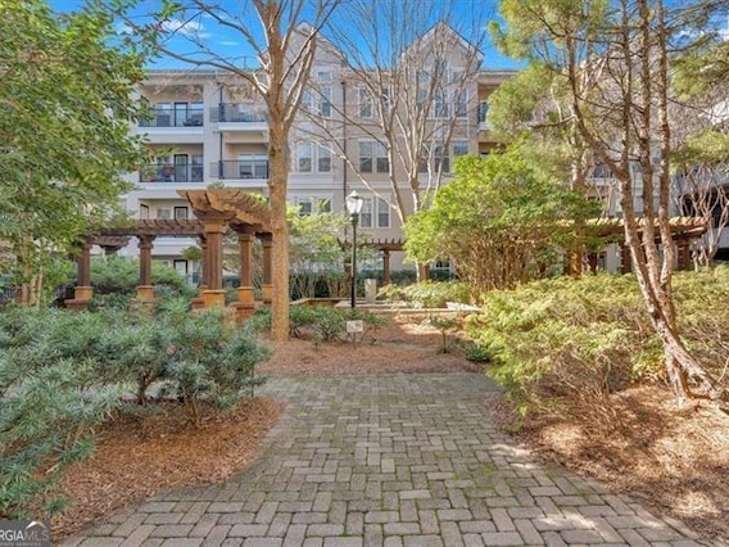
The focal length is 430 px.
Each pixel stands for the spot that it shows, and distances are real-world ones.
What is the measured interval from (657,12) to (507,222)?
4.77 meters

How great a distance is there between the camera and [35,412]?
2054 millimetres

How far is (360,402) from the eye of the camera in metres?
5.20

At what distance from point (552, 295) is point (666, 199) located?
1.35 meters

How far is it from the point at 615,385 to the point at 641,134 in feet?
8.64

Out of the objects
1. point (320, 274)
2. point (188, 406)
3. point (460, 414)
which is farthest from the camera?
point (320, 274)

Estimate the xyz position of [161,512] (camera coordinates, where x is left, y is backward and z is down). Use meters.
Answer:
(1.31, -2.84, 1.55)

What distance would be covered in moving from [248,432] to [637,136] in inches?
180

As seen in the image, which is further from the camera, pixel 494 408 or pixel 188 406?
pixel 494 408

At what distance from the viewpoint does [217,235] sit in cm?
970

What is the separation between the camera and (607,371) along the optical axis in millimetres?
3726

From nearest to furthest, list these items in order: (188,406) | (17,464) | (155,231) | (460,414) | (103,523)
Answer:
1. (17,464)
2. (103,523)
3. (188,406)
4. (460,414)
5. (155,231)

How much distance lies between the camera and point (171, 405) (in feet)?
13.5

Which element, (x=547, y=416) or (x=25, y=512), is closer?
(x=25, y=512)

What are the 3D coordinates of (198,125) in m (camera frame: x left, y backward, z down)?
(9.03, -23.88, -8.09)

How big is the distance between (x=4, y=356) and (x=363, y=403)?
138 inches

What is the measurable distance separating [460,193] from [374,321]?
10.7 ft

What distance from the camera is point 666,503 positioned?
108 inches

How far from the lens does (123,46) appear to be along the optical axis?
4396 millimetres

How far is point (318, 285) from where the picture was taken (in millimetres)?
18435

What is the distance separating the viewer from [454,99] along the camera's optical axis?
14.6 m

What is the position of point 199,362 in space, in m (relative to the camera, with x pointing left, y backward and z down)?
(1.44, -3.85, 0.78)
